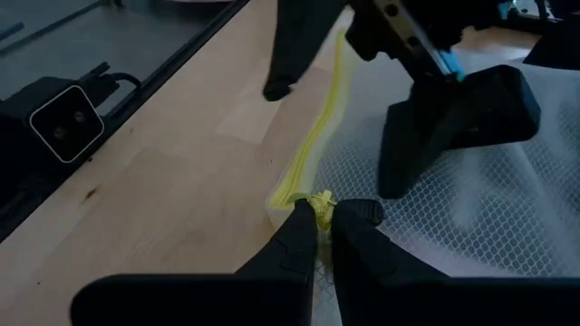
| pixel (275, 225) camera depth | 196 millimetres |
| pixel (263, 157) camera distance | 235 millimetres |
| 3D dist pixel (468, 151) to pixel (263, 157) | 154 millimetres |
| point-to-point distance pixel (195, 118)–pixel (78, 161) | 93 millimetres |
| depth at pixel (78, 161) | 210 millimetres |
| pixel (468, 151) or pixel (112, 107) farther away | Pixel (112, 107) |
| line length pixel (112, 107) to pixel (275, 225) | 182 millimetres |
